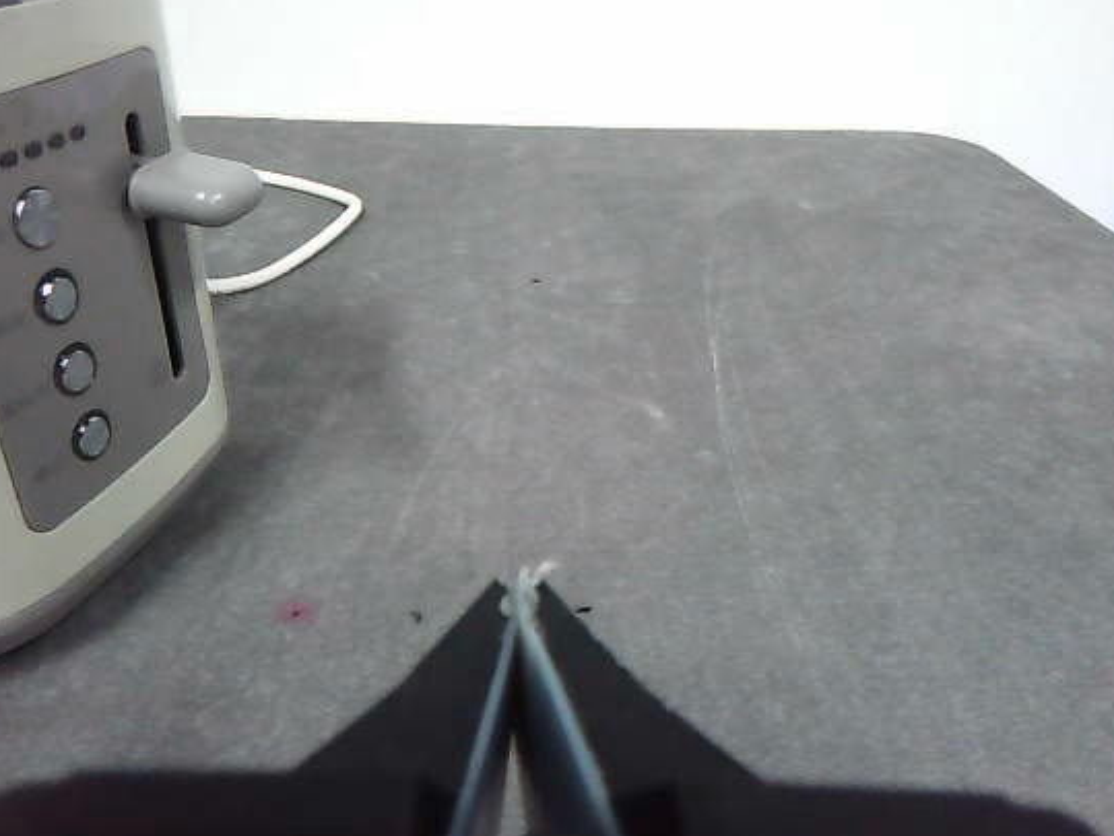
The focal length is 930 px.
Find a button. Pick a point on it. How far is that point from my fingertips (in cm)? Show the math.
Where the fingertips would meet: at (533, 597), depth ≈ 13.4 cm
Button: at (38, 219), depth ≈ 22.1 cm
Ahead = object depth - fingertip depth = 22.1 - 13.4 = 8.7 cm
Right of the fingertips ≈ -11.7 cm
Down from the fingertips ≈ -7.3 cm
Total distance = sqrt(ahead^2 + right^2 + down^2) = sqrt(8.7^2 + (-11.7)^2 + (-7.3)^2) = 16.3 cm
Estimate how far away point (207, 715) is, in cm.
25.4
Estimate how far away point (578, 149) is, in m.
0.69
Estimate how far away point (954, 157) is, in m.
0.71
